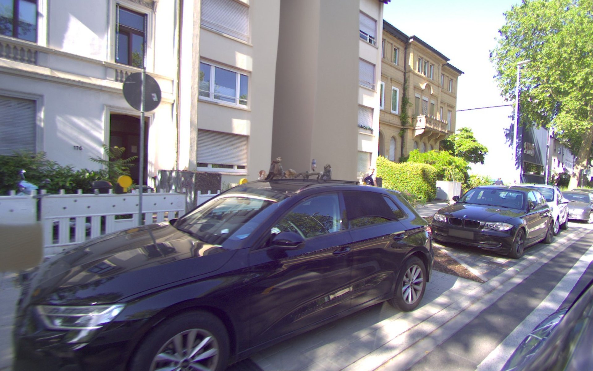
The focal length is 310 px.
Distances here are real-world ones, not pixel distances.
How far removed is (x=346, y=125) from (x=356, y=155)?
209cm

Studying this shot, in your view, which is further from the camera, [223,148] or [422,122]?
[422,122]

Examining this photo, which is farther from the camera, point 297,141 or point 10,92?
point 297,141

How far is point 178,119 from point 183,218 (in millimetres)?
10342

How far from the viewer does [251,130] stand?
13971 millimetres

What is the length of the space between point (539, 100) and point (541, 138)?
750 inches

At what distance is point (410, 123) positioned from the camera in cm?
2394

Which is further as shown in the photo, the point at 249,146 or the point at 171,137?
the point at 249,146

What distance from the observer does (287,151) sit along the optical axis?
16.3 meters

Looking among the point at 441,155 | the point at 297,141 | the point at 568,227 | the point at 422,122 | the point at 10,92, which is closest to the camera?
the point at 10,92

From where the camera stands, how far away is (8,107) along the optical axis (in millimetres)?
9413

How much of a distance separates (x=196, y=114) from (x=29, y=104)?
5134 mm

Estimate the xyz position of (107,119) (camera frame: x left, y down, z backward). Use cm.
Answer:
(810, -264, -1340)

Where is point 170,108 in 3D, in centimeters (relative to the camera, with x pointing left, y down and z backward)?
(498, -286, -1244)

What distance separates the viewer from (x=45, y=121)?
9859 millimetres

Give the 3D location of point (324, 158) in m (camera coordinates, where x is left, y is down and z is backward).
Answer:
(-1.85, -1.33, -17.98)

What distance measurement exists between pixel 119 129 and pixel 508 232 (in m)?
14.6

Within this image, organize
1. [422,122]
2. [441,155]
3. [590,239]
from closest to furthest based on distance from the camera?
[590,239], [441,155], [422,122]

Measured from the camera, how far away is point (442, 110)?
27544 millimetres

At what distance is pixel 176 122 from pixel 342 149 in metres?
9.73

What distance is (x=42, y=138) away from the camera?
9833 millimetres

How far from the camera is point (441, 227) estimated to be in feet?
22.2

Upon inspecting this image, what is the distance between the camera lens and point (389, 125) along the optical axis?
2289 cm
